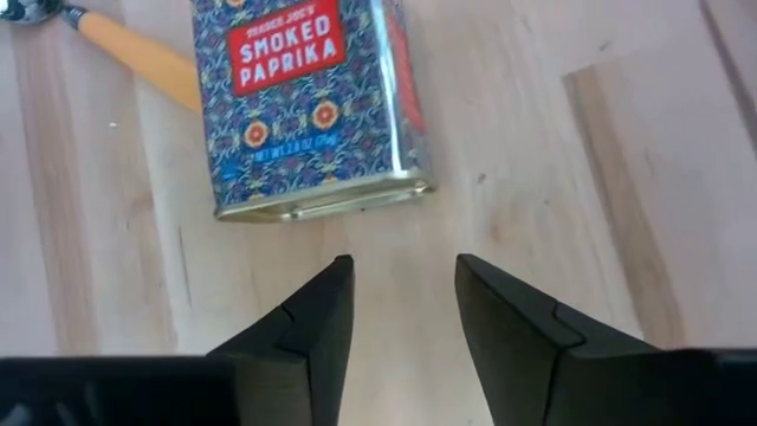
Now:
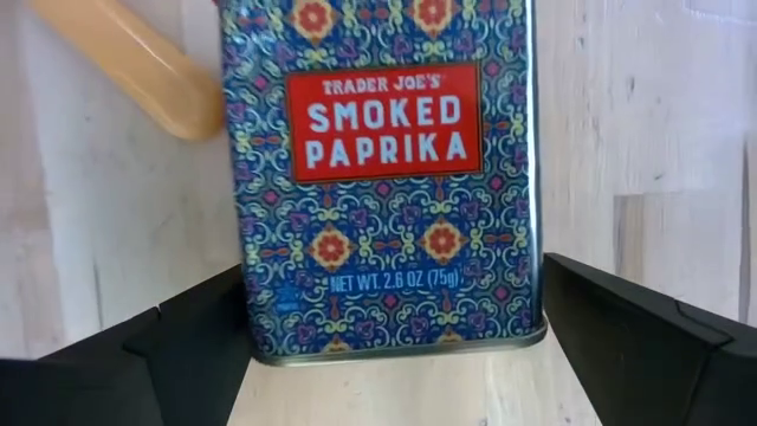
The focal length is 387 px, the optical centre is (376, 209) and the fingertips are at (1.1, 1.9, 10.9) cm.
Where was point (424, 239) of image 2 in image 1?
[313, 116]
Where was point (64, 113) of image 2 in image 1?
[156, 130]
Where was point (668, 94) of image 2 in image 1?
out of view
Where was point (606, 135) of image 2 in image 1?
[536, 26]
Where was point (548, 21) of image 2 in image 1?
out of view
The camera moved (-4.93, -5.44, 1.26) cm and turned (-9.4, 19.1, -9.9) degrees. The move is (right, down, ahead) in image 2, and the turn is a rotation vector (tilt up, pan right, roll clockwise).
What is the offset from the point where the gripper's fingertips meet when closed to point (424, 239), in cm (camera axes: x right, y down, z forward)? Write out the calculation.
Match in image 1: (313, 116)
Lens distortion: small
With the camera's turn undone = (313, 116) rotated by (9.4, -19.1, 9.9) degrees = (186, 6)
Parallax in x = 186 - 424 = -238 px
Pixels from centre = 186 - 376 = -190 px
Depth = (focal length * move right - pixels from centre * move ahead) / parallax = (387 * (-4.93) - (-190) * 1.26) / (-238) = (-1907.91 - (-239.4)) / (-238) = -1668.51 / (-238) = 7.0 cm
Right of the camera = (x - centre x) * depth / focal length = (424 - 376) * 7.0 / 387 = 0.9 cm
Down from the camera = (y - centre y) * depth / focal length = (239 - 209) * 7.0 / 387 = 0.5 cm
Offset = (right, down, depth) - fingertips = (0.9, 0.5, 7.0) - (1.1, 1.9, 10.9) = (-0.2, -1.4, -3.9) cm
Between the fingers? no
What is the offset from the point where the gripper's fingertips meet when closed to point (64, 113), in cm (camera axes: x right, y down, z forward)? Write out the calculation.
Match in image 1: (156, 130)
Lens distortion: small
With the camera's turn undone = (156, 130) rotated by (9.4, -19.1, 9.9) degrees = (-58, -44)
Parallax in y = -44 - 113 = -157 px
Pixels from centre = -44 - 209 = -253 px
Depth = (focal length * move down - pixels from centre * move ahead) / parallax = (387 * (-5.44) - (-253) * 1.26) / (-157) = (-2105.28 - (-318.78)) / (-157) = -1786.5 / (-157) = 11.4 cm
Right of the camera = (x - centre x) * depth / focal length = (64 - 376) * 11.4 / 387 = -9.2 cm
Down from the camera = (y - centre y) * depth / focal length = (113 - 209) * 11.4 / 387 = -2.8 cm
Offset = (right, down, depth) - fingertips = (-9.2, -2.8, 11.4) - (1.1, 1.9, 10.9) = (-10.3, -4.7, 0.5) cm
Between the fingers? no
